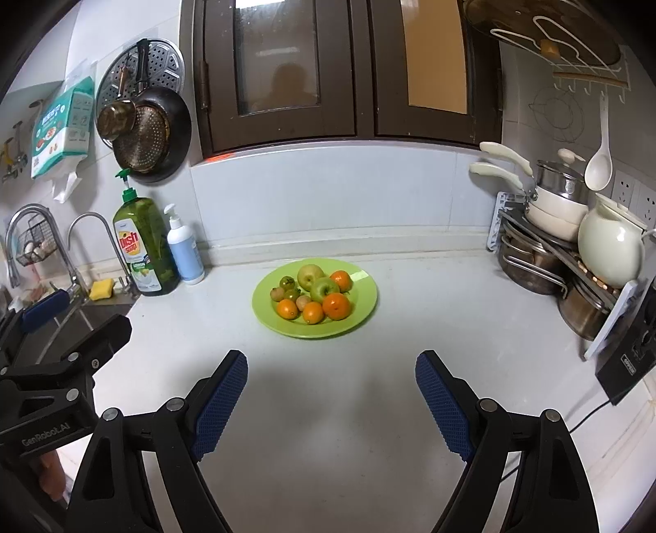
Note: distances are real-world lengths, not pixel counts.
how far apart the spot at pixel <329, 137> and the spot at pixel <168, 417>
A rough figure will do. Don't use digits.

fifty-eight centimetres

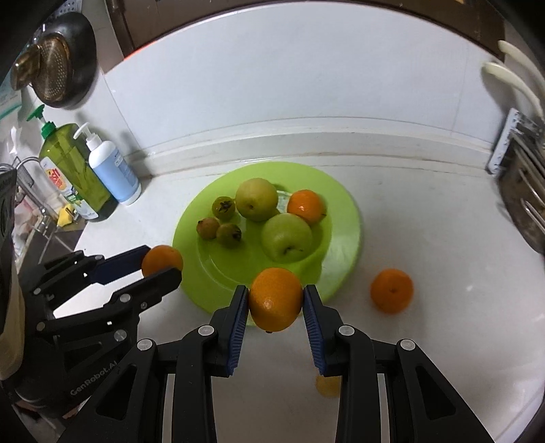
how far apart the spot at pixel <262, 240> and the spot at pixel <344, 311>
A rough figure will do. Don't use digits.

ten centimetres

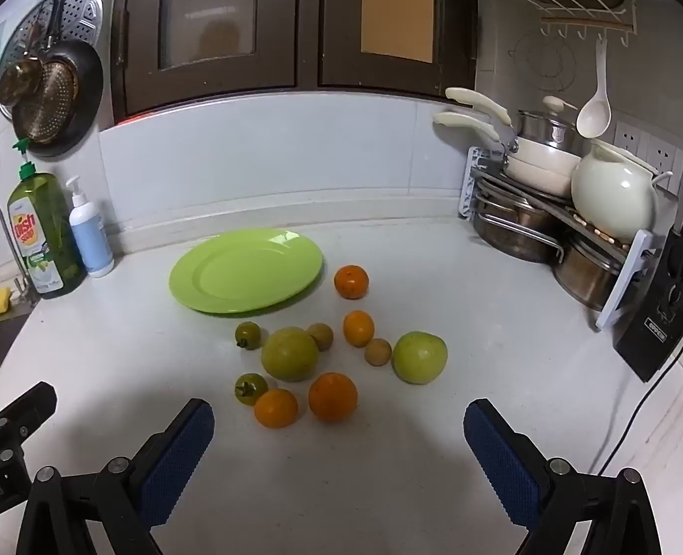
how far apart the spot at pixel <278, 494> and the spot at pixel <246, 135>
A rough figure will do. Don't use digits.

fifty-one centimetres

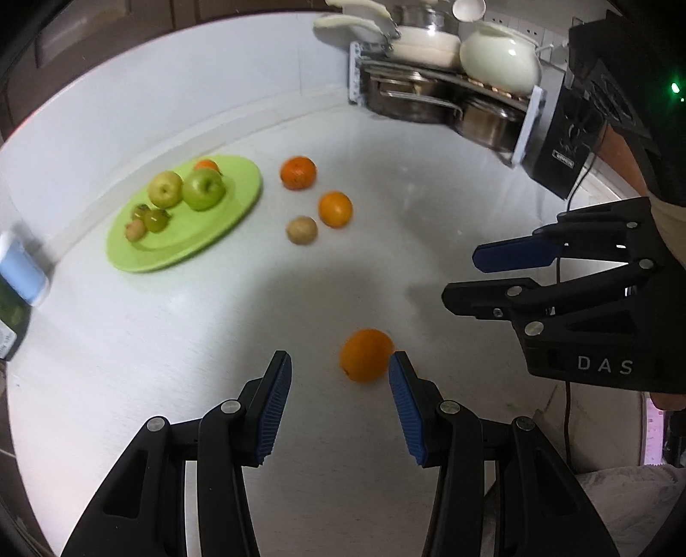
how far apart the spot at pixel <218, 307> and the spot at pixel <339, 500>
A rough figure will do. Don't use digits.

seventeen centimetres

